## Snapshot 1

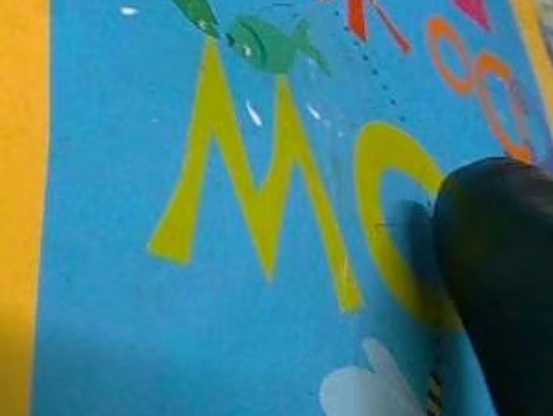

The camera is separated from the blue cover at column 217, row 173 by 8.3 cm.
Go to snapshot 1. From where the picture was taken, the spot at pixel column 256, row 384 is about 7.8 cm away.
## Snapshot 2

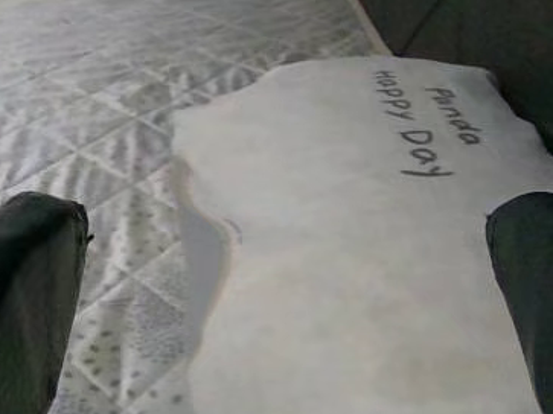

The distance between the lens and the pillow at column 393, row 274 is 34.8 cm.
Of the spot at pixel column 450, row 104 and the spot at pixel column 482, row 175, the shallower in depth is the spot at pixel column 482, row 175.
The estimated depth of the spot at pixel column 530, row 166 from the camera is 42.8 cm.
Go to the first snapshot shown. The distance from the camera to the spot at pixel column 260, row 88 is 9.5 cm.
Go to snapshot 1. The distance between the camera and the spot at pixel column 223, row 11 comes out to 9.5 cm.
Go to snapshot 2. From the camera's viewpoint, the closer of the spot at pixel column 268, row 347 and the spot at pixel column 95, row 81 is the spot at pixel column 268, row 347.
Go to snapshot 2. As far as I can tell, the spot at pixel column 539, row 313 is 9.2 cm from the camera.
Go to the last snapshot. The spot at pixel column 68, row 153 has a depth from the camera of 69.4 cm.
